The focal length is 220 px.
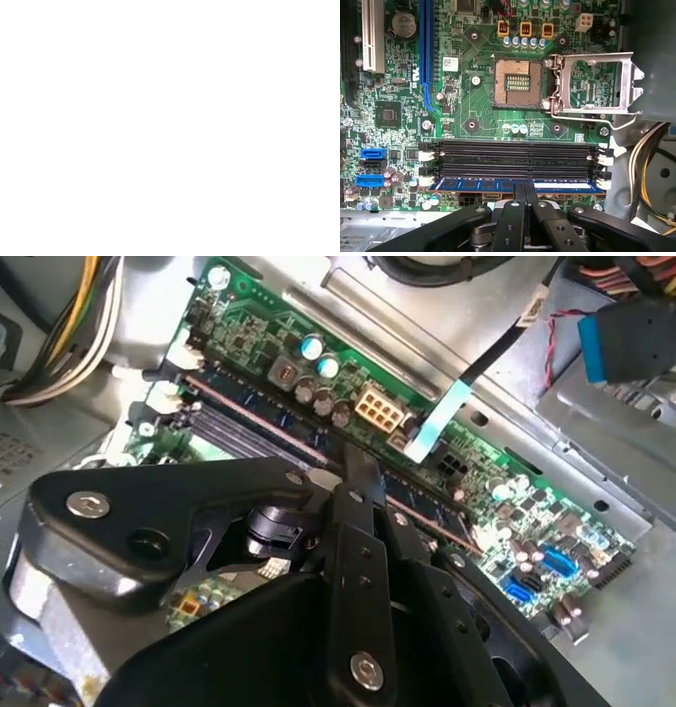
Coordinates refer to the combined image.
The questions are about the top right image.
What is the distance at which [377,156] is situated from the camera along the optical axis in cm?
18.3

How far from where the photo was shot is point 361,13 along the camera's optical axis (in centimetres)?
17.3

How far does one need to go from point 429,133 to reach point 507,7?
0.414ft

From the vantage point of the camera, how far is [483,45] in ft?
0.607

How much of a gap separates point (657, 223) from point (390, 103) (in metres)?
0.261

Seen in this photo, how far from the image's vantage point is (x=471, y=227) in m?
0.101

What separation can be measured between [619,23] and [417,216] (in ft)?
0.841

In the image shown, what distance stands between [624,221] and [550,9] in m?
0.168

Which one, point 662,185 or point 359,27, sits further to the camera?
point 662,185

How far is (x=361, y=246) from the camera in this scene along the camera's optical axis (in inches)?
7.02

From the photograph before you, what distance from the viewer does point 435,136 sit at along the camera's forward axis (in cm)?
19.0

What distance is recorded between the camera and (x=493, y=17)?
0.183 meters

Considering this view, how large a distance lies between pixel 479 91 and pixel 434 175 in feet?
0.265

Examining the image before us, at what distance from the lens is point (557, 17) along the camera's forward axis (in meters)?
0.185

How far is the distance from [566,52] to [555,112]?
5.3 centimetres

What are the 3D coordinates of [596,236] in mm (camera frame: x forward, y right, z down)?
(100, 41, 51)

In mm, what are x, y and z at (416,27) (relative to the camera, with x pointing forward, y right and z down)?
(176, -75, -79)

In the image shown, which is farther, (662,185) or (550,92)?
(662,185)

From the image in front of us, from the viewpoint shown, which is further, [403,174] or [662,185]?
[662,185]

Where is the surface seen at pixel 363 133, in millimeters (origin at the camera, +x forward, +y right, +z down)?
(186, -125, 7)

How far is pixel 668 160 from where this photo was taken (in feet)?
0.696
